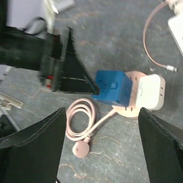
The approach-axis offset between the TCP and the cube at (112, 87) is 0.116 meters.
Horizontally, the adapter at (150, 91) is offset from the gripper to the right.
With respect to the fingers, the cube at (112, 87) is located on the right.
